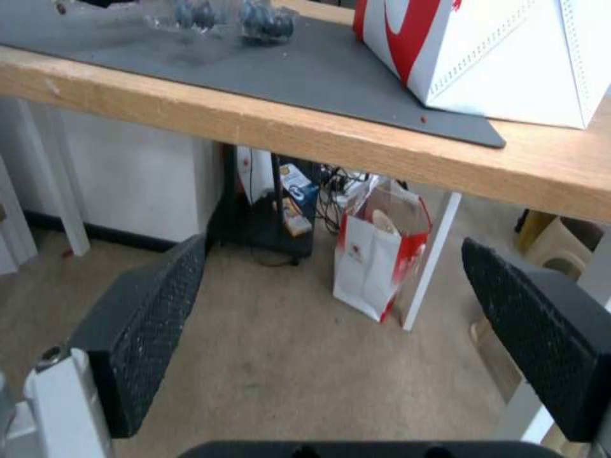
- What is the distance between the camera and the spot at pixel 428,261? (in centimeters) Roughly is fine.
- Around 100 centimeters.
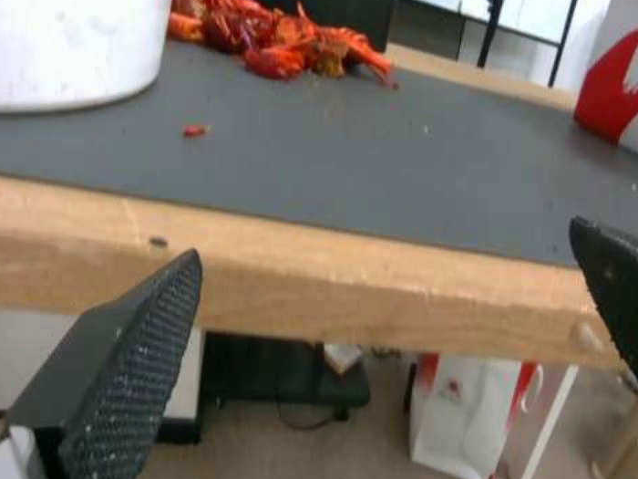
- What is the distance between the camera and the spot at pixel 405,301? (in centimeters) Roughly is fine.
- Around 16 centimeters.
